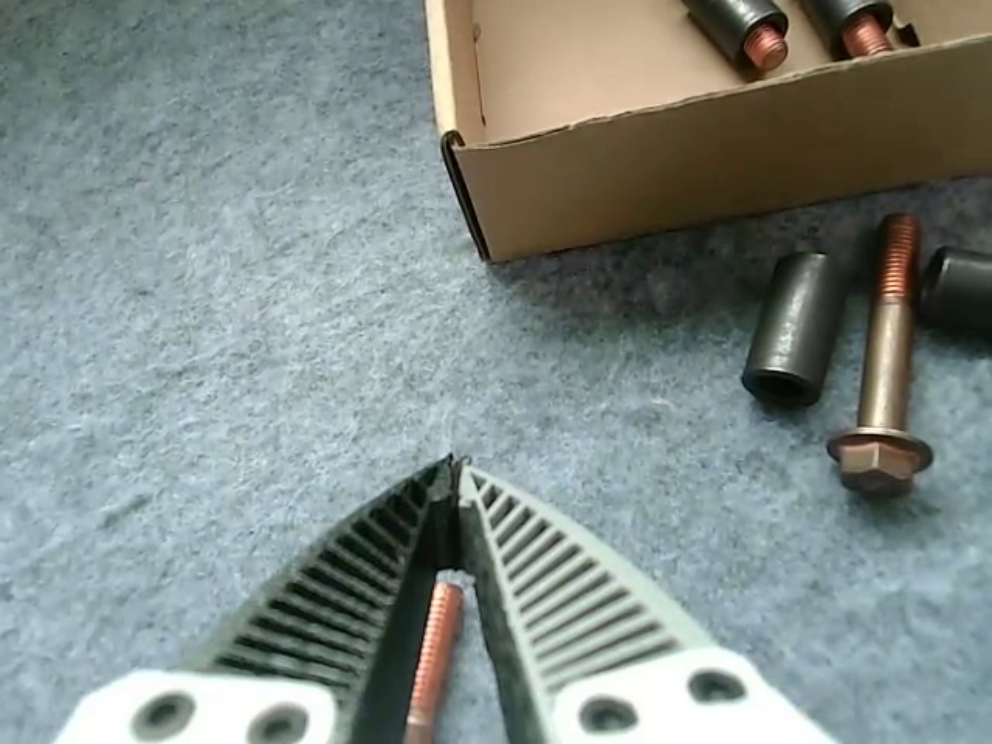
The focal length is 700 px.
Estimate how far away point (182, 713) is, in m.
0.072
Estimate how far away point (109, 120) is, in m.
0.268
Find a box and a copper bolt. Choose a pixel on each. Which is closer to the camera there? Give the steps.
Box: pixel (597, 123), depth ≈ 15.6 cm
Copper bolt: pixel (766, 47), depth ≈ 20.3 cm
Depths: 15.6 < 20.3
Closer to the camera: box
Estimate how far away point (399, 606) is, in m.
0.097
